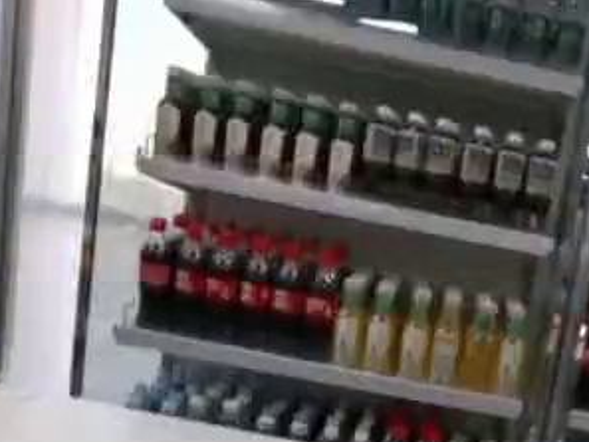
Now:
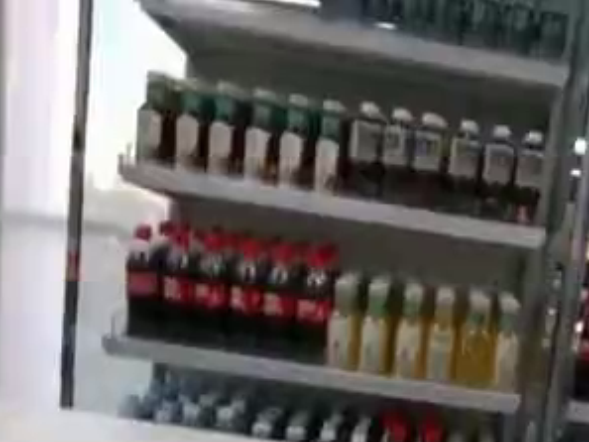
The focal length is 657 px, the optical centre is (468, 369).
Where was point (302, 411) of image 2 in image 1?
[306, 407]
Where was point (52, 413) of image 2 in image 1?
[60, 401]
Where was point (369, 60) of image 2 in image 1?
[387, 63]
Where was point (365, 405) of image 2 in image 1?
[369, 404]
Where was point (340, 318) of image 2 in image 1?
[347, 317]
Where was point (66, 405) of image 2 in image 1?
[74, 393]
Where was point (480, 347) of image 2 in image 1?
[485, 352]
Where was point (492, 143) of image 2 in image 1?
[505, 150]
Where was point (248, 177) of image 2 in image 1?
[263, 174]
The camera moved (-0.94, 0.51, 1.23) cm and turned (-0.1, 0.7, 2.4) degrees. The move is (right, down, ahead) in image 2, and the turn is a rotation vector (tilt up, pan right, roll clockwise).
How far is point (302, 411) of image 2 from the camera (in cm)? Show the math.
Same point in image 1: (306, 407)
Lens distortion: small
With the camera's turn undone = (306, 407) rotated by (0.1, -0.7, -2.4) degrees = (299, 413)
Shift in x = 299 − 302 = -3 px, too small to triangulate
Depth ≈ 157.7 cm
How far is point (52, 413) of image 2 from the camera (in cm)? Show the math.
Same point in image 1: (60, 401)
Lens distortion: small
With the camera's turn undone = (60, 401) rotated by (0.1, -0.7, -2.4) degrees = (51, 417)
Shift in y = 417 − 413 = 4 px, too small to triangulate
Depth ≈ 67.9 cm
